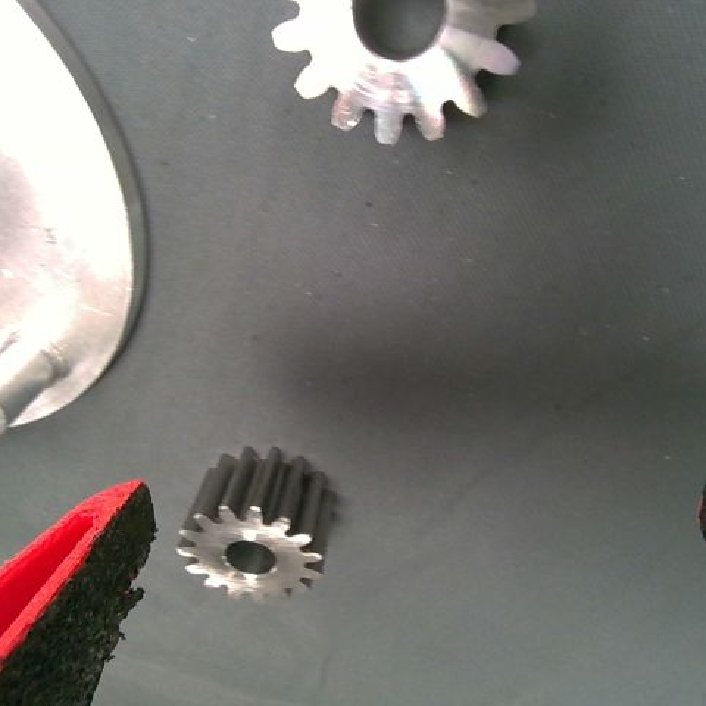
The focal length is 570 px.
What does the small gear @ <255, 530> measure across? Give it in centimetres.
Roughly 3.9cm
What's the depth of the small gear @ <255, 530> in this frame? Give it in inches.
Roughly 6.1in
